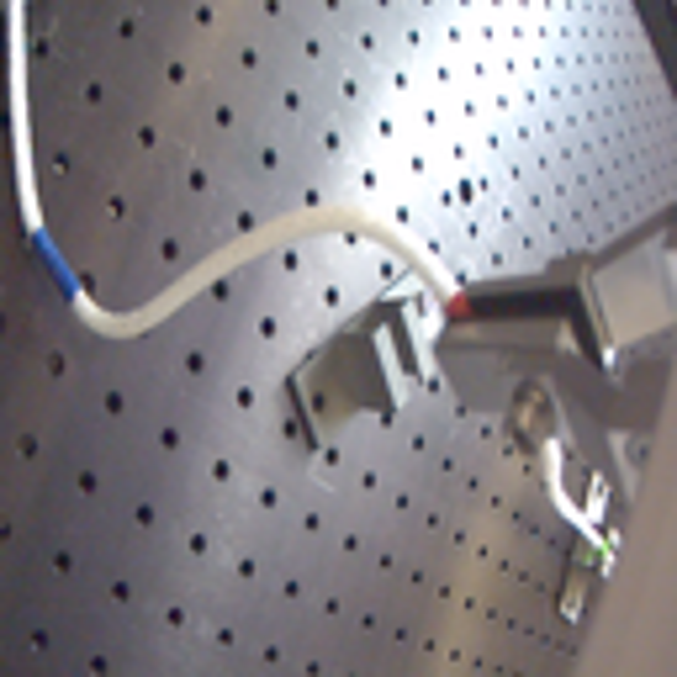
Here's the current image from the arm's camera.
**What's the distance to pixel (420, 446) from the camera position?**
Pixel (420, 446) has a depth from the camera of 29.2 cm.

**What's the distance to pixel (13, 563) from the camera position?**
Pixel (13, 563) has a depth from the camera of 17.0 cm.

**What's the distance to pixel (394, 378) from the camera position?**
Pixel (394, 378) has a depth from the camera of 23.8 cm.

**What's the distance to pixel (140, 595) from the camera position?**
Pixel (140, 595) has a depth from the camera of 19.9 cm.

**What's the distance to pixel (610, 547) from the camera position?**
Pixel (610, 547) has a depth from the camera of 37.7 cm.

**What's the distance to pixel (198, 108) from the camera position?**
Pixel (198, 108) has a depth from the camera of 21.4 cm.

